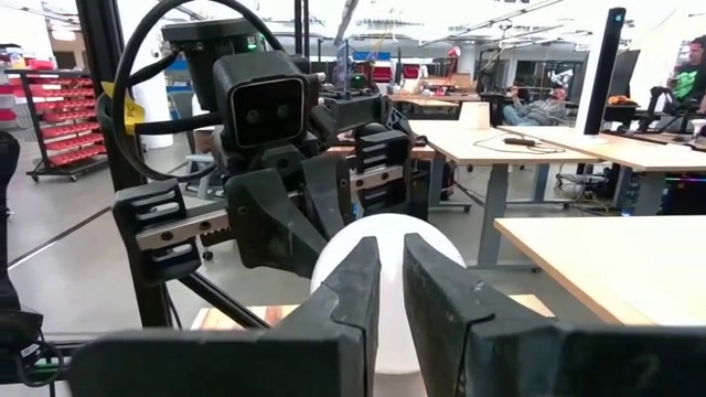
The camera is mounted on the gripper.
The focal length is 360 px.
**Question:** I need to know which of pixel <584, 126> and pixel <684, 49> is farther from the camera.
A. pixel <684, 49>
B. pixel <584, 126>
**Answer:** A. pixel <684, 49>

**Question:** Which of pixel <430, 203> or pixel <346, 234> is the shorter distance from the camera?
A. pixel <346, 234>
B. pixel <430, 203>
**Answer:** A. pixel <346, 234>

**Question:** Give me the depth of pixel <43, 203>.
A. 3.10 meters
B. 5.77 meters
**Answer:** A. 3.10 meters

